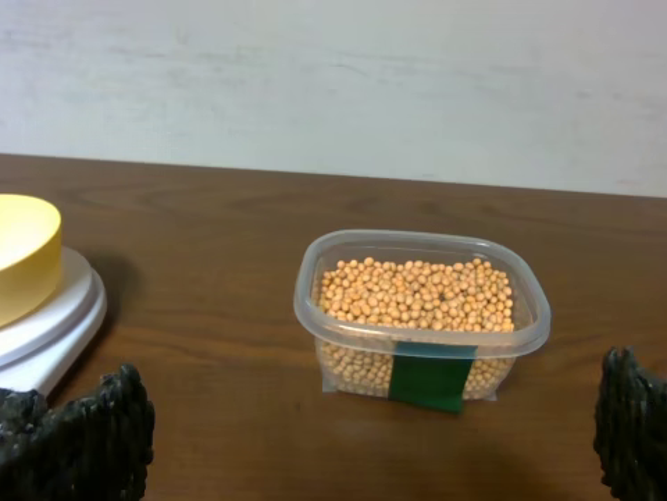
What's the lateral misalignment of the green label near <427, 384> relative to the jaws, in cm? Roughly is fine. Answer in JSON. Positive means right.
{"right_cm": 4}

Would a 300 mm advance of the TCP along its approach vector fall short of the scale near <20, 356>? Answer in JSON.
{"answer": false}

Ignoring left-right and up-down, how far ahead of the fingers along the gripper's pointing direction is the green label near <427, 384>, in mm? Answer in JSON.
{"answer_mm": 150}

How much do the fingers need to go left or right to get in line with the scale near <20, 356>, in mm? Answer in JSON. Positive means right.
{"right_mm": -211}

